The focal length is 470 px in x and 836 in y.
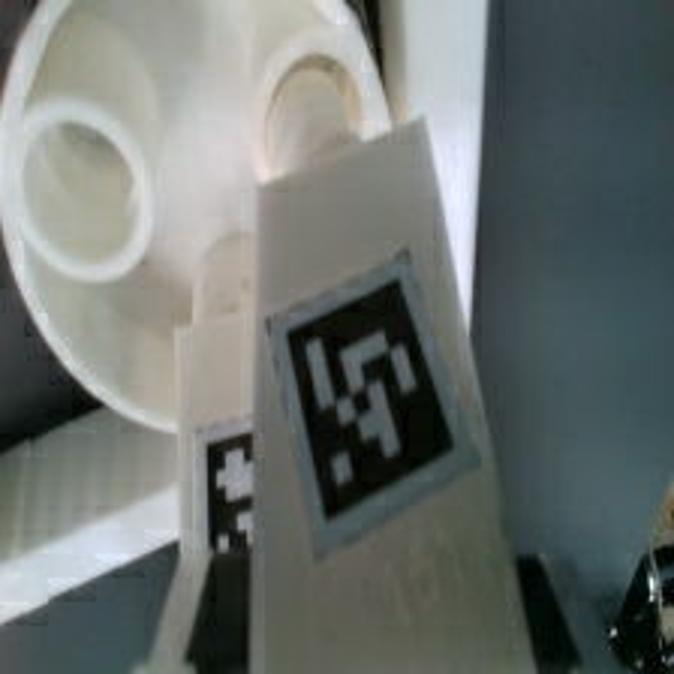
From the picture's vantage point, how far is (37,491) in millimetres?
186

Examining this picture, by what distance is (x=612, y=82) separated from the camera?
7.06 inches

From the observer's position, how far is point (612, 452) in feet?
1.033

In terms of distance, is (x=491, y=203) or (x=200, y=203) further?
(x=491, y=203)

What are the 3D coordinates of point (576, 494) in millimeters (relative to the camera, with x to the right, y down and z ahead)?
(163, 64, 333)

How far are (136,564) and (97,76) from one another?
176 millimetres

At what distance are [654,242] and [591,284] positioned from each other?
0.100ft

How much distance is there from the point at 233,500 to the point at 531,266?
0.490ft

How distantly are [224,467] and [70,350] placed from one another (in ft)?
0.161

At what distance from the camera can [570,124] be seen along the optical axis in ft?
0.603

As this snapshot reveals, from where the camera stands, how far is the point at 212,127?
14.2cm

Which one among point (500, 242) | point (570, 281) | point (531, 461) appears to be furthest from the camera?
point (531, 461)

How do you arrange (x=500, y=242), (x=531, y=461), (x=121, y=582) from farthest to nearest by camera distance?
(x=531, y=461)
(x=121, y=582)
(x=500, y=242)

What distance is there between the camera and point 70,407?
0.190 m

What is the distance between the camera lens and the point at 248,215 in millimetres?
159

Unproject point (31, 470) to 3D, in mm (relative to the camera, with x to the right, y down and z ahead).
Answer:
(-123, 31, 189)

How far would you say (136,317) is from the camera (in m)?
0.160

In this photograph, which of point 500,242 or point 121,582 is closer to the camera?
point 500,242

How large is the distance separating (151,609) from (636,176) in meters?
0.271

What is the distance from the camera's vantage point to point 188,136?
5.55 inches

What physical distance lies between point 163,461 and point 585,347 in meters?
0.211

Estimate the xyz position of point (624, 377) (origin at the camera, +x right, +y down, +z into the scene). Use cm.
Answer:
(16.4, 1.5, 27.6)

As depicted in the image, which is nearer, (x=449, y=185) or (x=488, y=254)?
(x=449, y=185)
